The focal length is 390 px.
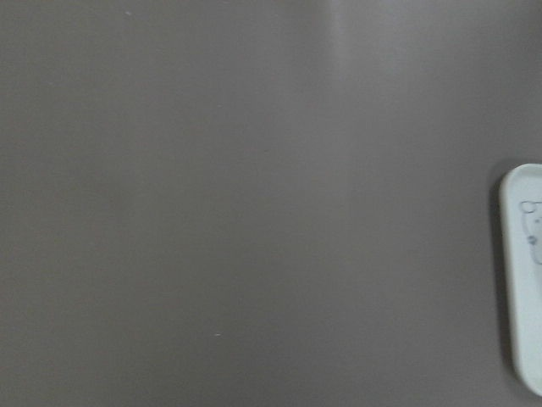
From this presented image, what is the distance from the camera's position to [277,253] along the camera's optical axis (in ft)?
1.10

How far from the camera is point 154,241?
1.013 ft

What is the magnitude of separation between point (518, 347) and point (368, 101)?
0.28 m

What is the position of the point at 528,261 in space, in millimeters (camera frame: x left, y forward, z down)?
(-261, 400, 57)

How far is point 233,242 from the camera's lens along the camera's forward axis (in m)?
0.33

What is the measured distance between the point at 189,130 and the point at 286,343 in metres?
0.20

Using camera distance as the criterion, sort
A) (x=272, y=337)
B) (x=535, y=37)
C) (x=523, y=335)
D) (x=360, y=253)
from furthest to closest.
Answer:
(x=535, y=37) → (x=523, y=335) → (x=360, y=253) → (x=272, y=337)

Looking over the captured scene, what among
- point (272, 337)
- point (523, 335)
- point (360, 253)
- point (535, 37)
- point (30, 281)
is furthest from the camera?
point (535, 37)

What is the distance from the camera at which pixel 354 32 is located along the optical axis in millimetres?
375

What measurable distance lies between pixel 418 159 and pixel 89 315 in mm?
316

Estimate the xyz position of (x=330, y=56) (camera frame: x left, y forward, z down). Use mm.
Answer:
(-55, 365, -139)

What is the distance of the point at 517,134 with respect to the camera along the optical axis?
1.361 ft

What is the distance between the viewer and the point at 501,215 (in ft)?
1.31

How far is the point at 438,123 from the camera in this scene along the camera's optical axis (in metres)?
0.39

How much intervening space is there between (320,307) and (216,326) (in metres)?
0.09

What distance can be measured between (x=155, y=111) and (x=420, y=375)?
1.073ft

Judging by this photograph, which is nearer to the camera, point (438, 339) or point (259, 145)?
point (259, 145)

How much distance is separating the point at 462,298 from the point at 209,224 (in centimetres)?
25.1

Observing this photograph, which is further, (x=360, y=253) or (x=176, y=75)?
(x=360, y=253)

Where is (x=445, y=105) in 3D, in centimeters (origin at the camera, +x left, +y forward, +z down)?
(-17.4, 39.4, -10.0)

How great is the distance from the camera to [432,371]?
14.21 inches

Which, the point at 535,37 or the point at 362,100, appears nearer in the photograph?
the point at 362,100

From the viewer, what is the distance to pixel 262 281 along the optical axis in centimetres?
32.8
